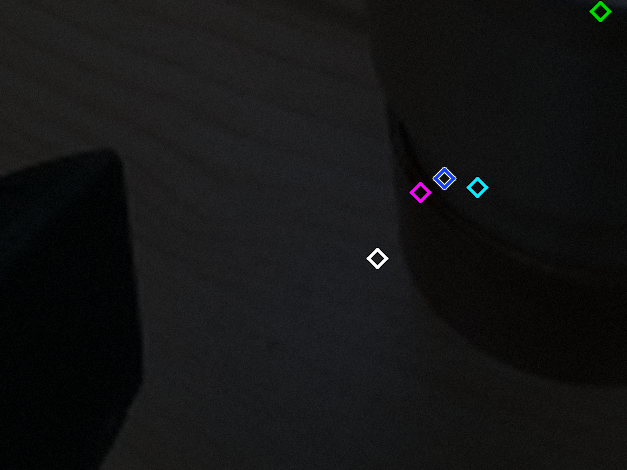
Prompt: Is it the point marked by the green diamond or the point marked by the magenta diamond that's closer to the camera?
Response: point marked by the green diamond

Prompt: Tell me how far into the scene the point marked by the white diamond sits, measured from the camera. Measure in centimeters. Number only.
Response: 17.7

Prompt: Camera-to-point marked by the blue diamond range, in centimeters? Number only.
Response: 13.6

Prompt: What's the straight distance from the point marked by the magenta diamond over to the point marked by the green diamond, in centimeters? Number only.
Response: 5.8

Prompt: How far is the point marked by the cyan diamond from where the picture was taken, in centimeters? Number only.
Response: 12.8

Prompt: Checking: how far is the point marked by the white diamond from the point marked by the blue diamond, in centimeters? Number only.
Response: 4.3

